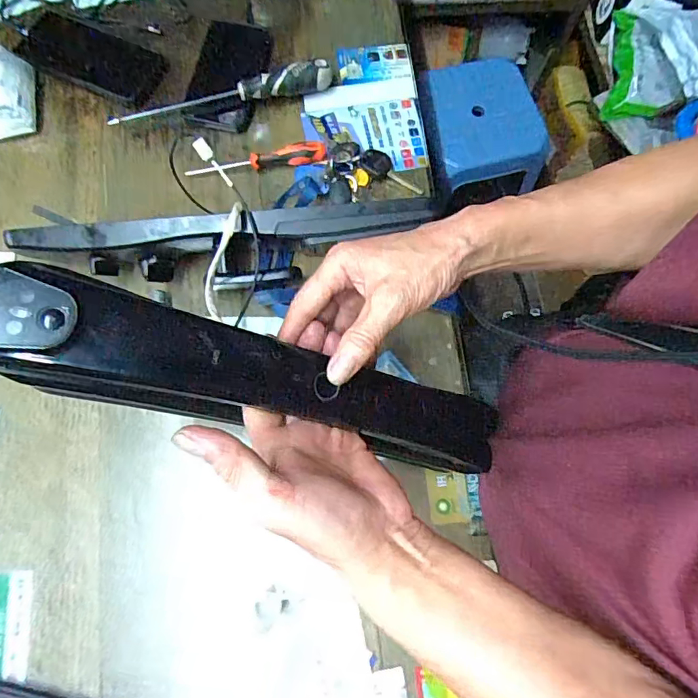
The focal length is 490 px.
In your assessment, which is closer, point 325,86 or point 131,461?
point 131,461

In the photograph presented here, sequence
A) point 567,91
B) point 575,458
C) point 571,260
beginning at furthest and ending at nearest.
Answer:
point 567,91
point 571,260
point 575,458

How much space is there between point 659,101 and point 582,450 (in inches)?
38.01

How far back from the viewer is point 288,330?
0.34 m

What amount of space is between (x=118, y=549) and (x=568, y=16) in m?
1.32

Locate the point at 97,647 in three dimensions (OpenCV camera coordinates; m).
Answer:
(-0.224, 0.266, 0.438)

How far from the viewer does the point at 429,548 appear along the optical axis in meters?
0.28

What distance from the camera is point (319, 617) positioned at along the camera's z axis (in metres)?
0.45

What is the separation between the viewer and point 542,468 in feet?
1.07

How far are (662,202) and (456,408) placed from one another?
0.23 meters

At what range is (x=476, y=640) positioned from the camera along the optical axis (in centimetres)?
25.6

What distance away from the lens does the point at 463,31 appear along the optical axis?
1093 mm

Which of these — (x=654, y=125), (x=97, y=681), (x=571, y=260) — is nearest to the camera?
(x=571, y=260)

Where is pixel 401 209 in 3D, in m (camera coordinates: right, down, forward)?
(0.050, -0.133, 0.466)

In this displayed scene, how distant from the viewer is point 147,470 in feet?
1.56

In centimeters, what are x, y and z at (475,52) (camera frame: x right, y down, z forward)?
(30.1, -70.5, 115.4)

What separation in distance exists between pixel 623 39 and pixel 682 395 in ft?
3.39

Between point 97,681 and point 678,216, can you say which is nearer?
point 678,216

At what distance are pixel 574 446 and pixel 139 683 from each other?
415mm

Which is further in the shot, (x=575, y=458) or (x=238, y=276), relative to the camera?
(x=238, y=276)

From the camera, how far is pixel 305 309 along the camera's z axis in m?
0.34

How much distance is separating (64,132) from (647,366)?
2.169ft

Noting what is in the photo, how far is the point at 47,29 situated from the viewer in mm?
611
